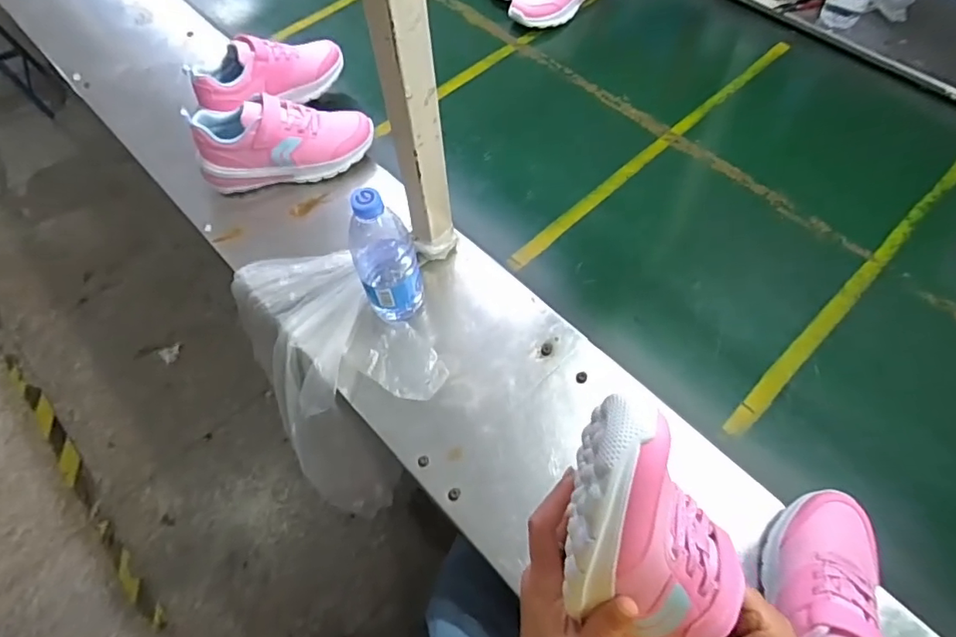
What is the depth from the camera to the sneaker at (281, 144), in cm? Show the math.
Opposite edges: (196, 152), (374, 126)
Real size across the view ≈ 26.6 cm
Size in the image = √((374 - 196)² + (152 - 126)²) = 180 px
Focal length ≈ 540 px
Distance from the camera = focal length · real size / size in the image = 540 · 26.6 / 180 = 79.8 cm
